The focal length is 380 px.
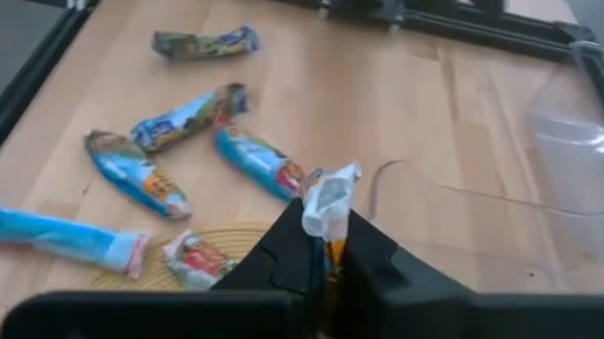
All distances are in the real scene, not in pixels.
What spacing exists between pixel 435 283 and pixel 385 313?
0.033ft

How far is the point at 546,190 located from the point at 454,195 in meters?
0.12

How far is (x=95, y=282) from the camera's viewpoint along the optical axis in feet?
0.95

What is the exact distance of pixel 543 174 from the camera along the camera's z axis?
0.46m

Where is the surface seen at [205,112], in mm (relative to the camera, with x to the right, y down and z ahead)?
(-98, -58, 376)

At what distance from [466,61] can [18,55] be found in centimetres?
162.2

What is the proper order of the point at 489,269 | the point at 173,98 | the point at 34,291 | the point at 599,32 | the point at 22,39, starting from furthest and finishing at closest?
the point at 599,32 > the point at 22,39 > the point at 173,98 > the point at 489,269 > the point at 34,291

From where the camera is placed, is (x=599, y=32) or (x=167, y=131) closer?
(x=167, y=131)

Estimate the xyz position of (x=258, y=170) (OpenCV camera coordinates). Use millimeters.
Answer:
(-43, 1, 360)

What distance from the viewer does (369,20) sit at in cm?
54.7

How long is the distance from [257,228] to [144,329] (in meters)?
0.32

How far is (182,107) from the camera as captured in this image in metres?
0.37

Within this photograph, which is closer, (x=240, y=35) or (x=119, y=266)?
(x=119, y=266)

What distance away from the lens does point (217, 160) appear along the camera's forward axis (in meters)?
0.38

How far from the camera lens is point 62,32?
42.6cm

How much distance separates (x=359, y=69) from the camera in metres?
0.50

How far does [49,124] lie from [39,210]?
9.8cm

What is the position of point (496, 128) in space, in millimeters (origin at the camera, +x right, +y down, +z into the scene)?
(244, -52, 489)

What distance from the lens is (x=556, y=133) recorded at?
50.7 cm

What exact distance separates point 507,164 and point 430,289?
45.4 centimetres

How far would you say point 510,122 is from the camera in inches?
19.73

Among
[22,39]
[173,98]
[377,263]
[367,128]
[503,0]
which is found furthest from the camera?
[22,39]

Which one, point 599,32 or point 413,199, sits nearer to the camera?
point 413,199
